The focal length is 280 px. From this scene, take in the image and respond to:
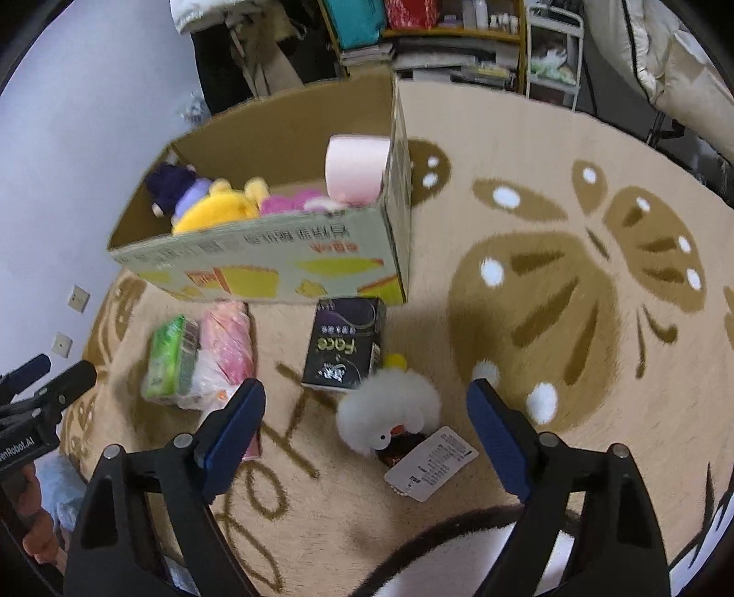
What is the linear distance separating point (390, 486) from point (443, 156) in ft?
0.978

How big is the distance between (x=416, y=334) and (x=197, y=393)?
17.4 centimetres

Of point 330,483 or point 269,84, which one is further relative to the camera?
point 269,84

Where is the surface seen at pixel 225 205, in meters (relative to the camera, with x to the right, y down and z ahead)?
(-0.113, -0.079, 0.197)

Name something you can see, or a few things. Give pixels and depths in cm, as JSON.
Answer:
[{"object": "white fluffy toy", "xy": [390, 418], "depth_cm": 14.8}, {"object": "black tissue pack", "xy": [347, 345], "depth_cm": 17.9}, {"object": "paper tag", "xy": [431, 462], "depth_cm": 14.8}, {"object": "cardboard box", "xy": [275, 271], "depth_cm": 17.1}, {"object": "green tissue pack", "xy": [168, 356], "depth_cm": 19.7}]

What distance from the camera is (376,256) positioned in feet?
0.483

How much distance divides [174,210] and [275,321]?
151mm

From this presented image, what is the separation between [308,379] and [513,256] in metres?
0.177

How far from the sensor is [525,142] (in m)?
0.253

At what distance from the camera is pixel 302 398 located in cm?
19.5

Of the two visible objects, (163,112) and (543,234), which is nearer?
(543,234)

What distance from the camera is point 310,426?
0.185 m

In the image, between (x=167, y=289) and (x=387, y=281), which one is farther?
(x=167, y=289)

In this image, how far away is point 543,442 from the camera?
0.216ft

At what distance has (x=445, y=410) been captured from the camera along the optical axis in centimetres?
17.1

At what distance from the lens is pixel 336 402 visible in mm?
189

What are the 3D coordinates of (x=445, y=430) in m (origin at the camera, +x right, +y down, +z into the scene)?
(0.045, 0.071, 0.145)

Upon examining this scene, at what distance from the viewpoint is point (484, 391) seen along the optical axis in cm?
9.4
